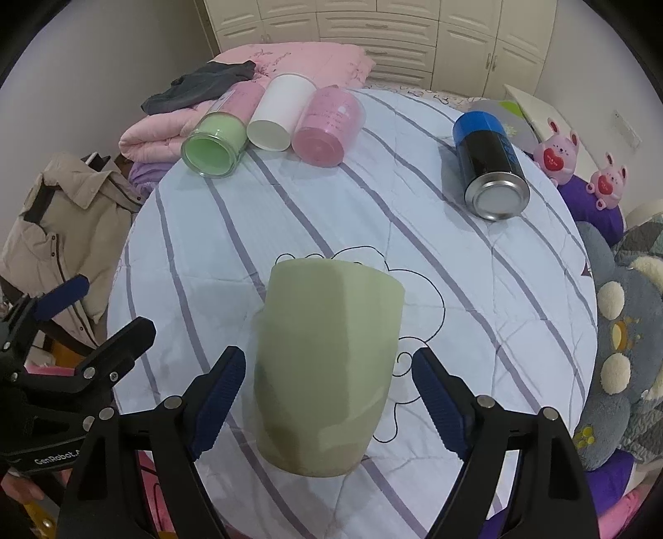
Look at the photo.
From the camera, how far is the surface at (228, 82)? A rough figure will do.
~0.64 meters

Does the white paper cup at (280, 116) lie beyond 0.54 meters of the camera?
no

From this vantage point, how far off is the green-lidded jar at (214, 145)? A rough figure will do.
~0.23 meters

I need the depth offset of the pink jar at (325, 125) relative to the pale green cup at (327, 365), please. A rough figure will do.
~0.09 meters

depth of the surface at (215, 132)
A rough figure will do.
~0.21 meters

How far off is the surface at (265, 387) from the green-lidded jar at (214, 145)? A rough figure will do.
~0.24 meters

what is distance of the surface at (265, 387) to the camera
A rough figure will do.
~0.11 meters

I'm trying to tell which is farther from the camera, the round table at (477, 315) or the surface at (382, 148).
the surface at (382, 148)

